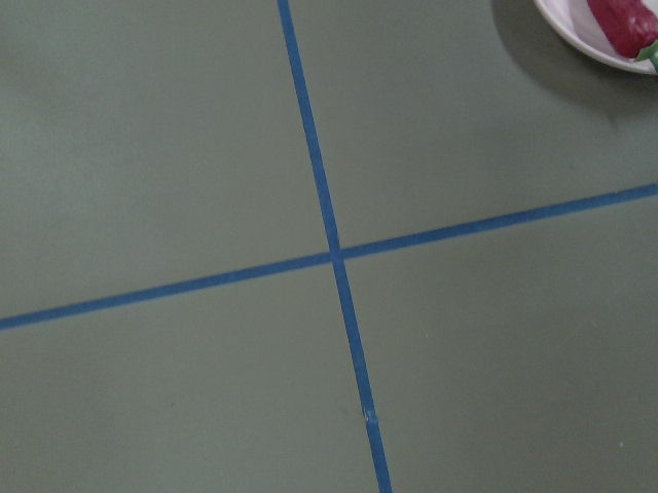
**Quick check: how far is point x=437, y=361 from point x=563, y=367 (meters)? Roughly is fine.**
Roughly 0.10m.

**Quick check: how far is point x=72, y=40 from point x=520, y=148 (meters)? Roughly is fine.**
Roughly 0.42m.

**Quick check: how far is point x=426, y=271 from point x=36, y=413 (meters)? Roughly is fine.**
Roughly 0.35m.

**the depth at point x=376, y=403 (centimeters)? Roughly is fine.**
Approximately 38cm.

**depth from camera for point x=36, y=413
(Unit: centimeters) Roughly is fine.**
The depth is 40cm.

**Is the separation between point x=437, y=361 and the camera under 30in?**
Yes.

